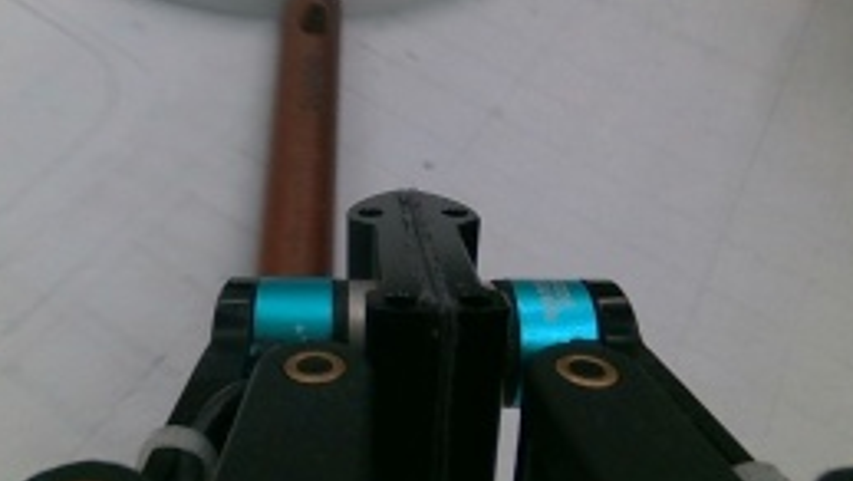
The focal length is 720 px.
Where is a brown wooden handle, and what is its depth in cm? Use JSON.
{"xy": [298, 136], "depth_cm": 17.9}
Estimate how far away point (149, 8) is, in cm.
22.3
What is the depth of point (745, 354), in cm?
17.2
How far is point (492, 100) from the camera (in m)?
0.215
